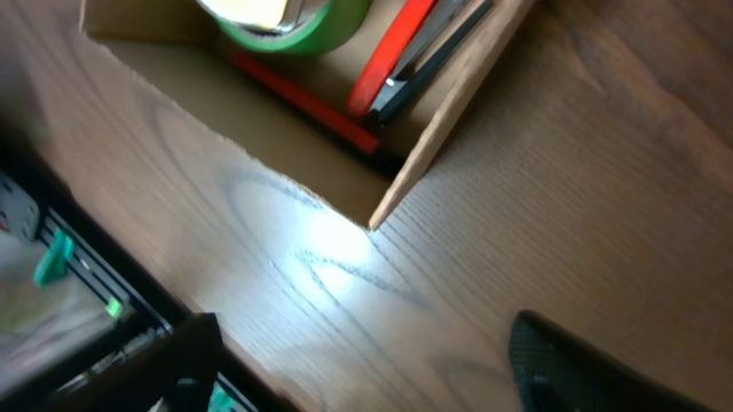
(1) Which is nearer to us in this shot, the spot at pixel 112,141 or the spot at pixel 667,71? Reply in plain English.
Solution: Should be the spot at pixel 667,71.
